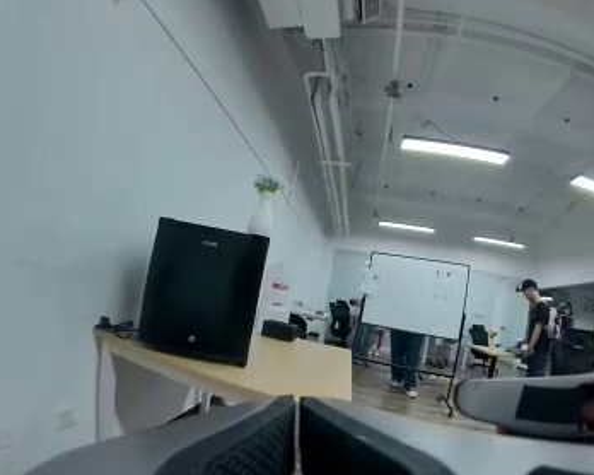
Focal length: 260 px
1. Ranking the point at (227, 87) and the point at (487, 94) by distance from the camera, which comes out farther?
the point at (487, 94)
2. Find the distance between the point at (316, 79) and the camera. Answer in meters.
2.25 m
3. 5.8 m — is the point at (386, 397) closer than that to the camera? Yes or no?
yes
